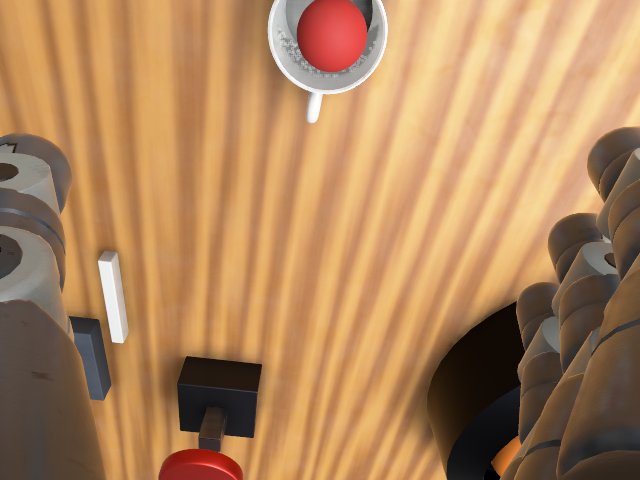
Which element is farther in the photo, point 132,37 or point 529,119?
point 529,119

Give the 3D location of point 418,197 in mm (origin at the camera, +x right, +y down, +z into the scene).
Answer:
(109, -47, 523)

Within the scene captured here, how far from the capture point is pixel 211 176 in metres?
0.52

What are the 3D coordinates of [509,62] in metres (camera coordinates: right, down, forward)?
(0.176, -0.164, 0.439)

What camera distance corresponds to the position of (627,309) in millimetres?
74

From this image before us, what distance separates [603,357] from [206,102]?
1.497ft

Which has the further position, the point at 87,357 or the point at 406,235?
the point at 87,357

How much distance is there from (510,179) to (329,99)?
212 millimetres

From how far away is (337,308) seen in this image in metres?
0.62

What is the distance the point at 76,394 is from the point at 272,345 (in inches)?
23.46

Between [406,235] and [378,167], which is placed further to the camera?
[406,235]

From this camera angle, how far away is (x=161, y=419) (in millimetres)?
771

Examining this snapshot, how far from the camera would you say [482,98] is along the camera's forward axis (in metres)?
0.46

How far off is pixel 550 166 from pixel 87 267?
553 millimetres

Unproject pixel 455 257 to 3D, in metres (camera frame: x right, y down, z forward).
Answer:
(0.162, 0.021, 0.569)

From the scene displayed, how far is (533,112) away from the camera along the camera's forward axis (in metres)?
0.47

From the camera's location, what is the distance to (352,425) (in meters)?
0.77

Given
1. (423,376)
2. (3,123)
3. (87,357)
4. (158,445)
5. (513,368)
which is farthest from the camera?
(158,445)

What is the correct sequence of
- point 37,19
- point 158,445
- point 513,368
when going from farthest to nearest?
point 158,445 > point 513,368 > point 37,19

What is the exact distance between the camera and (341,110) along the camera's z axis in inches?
18.50

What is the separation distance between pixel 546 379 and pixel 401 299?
1.556 feet

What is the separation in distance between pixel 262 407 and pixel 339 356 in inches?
6.66

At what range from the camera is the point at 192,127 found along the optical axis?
0.48 metres
